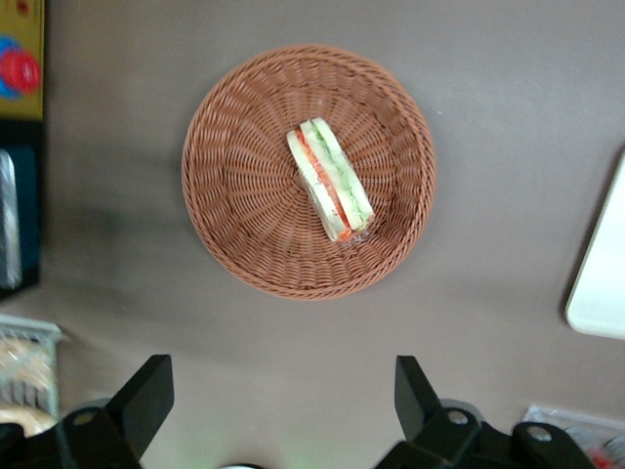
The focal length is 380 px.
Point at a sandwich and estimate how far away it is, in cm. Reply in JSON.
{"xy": [330, 179], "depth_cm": 39.6}
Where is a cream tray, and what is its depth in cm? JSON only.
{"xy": [600, 283], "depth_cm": 50.1}
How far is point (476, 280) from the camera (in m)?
0.52
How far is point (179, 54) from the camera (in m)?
0.45
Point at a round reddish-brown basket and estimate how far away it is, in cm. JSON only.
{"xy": [244, 194], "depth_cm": 48.6}
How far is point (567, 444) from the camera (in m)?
0.09
